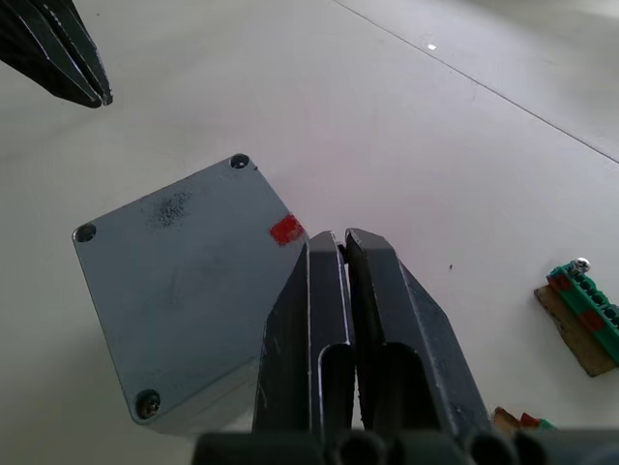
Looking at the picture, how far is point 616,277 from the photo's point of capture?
0.584 ft

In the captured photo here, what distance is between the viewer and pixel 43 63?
15.3 centimetres

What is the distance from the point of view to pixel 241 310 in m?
0.114

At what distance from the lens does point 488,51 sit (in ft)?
0.957

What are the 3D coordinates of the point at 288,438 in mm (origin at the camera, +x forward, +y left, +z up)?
(52, 3, -29)

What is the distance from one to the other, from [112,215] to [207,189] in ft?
0.116

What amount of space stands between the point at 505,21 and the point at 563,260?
9.16 inches

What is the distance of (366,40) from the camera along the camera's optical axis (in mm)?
310

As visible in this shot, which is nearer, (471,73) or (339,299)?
(339,299)

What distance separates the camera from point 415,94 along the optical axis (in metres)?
0.268

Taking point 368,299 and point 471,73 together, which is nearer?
point 368,299

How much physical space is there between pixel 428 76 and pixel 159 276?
24.5 centimetres

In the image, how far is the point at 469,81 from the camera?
272 millimetres

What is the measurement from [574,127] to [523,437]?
254 millimetres

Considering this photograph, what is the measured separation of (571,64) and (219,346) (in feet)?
1.044

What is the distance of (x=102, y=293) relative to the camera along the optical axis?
0.393 ft

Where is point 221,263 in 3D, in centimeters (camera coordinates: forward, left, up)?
(12.4, 2.9, -1.1)

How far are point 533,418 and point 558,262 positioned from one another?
80 mm

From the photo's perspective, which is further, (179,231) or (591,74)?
(591,74)

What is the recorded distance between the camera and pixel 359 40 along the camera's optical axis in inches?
12.21

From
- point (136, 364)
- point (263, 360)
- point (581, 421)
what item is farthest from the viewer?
point (581, 421)

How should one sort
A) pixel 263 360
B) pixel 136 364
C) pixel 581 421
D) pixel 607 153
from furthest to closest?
1. pixel 607 153
2. pixel 581 421
3. pixel 136 364
4. pixel 263 360

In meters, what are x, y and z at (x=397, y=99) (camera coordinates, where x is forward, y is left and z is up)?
(0.265, -0.062, 0.092)
